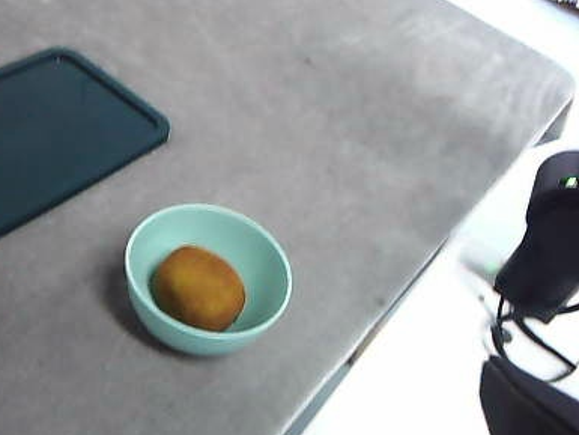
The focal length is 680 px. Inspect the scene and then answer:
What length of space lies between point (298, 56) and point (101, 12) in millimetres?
239

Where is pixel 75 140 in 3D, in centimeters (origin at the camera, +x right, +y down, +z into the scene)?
(-19.3, -7.0, 60.6)

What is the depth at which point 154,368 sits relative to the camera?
474 millimetres

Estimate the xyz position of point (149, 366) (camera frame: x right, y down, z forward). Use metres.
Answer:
(-0.098, 0.105, 0.474)

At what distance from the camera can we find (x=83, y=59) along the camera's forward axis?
2.251 feet

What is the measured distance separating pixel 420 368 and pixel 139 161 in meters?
0.30

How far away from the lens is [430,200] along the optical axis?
0.71 m

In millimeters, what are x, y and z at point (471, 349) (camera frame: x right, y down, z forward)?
(149, 109, 580)

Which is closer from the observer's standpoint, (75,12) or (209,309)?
(209,309)

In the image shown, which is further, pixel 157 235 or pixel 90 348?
pixel 157 235

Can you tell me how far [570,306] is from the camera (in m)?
0.65

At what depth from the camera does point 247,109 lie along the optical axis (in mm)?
727

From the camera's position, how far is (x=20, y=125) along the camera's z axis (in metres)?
0.60

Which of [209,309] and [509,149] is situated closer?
[209,309]

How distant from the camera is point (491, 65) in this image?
3.194ft

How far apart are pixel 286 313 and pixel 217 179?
156mm

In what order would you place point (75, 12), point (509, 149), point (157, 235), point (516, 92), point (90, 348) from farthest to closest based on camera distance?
point (516, 92), point (509, 149), point (75, 12), point (157, 235), point (90, 348)

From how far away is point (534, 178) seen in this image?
56.8cm

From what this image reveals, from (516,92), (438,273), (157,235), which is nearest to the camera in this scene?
(157,235)

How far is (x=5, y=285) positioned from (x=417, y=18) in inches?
29.05

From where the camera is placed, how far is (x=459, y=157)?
0.79 metres

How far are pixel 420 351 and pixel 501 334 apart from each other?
8.1cm

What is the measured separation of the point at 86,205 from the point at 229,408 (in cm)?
21.1
